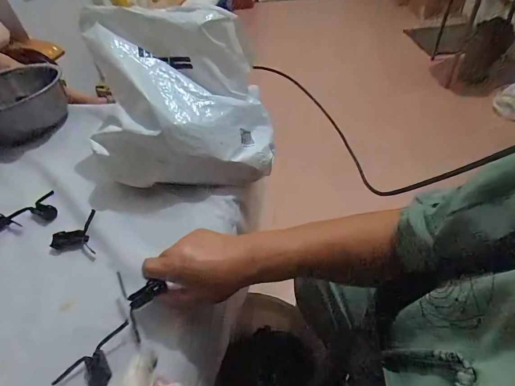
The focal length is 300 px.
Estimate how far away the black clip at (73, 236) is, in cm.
42.5
